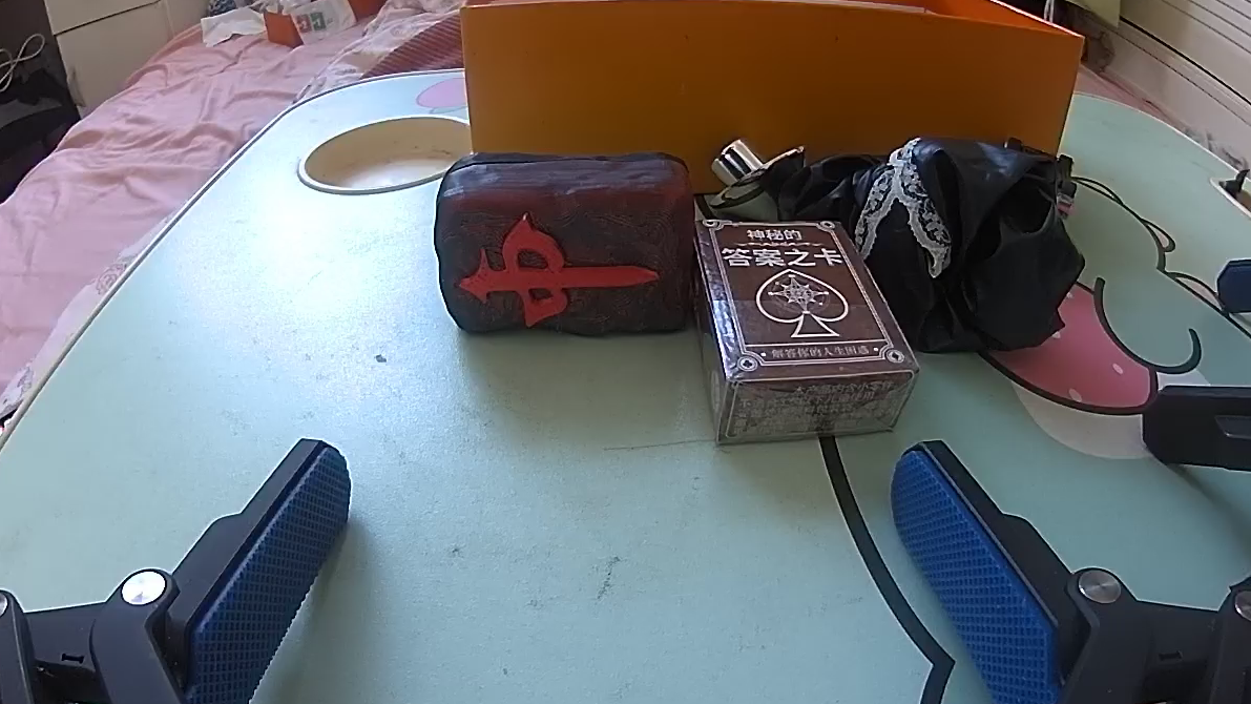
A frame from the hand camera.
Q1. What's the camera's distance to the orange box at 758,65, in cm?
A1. 18.9cm

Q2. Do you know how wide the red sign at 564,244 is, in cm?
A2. 4.2cm

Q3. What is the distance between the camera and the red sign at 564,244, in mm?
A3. 144mm

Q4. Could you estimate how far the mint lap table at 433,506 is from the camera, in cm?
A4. 11.6cm

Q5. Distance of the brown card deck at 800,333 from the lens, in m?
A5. 0.124m

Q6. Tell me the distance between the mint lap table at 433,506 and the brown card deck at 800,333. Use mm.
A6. 80mm

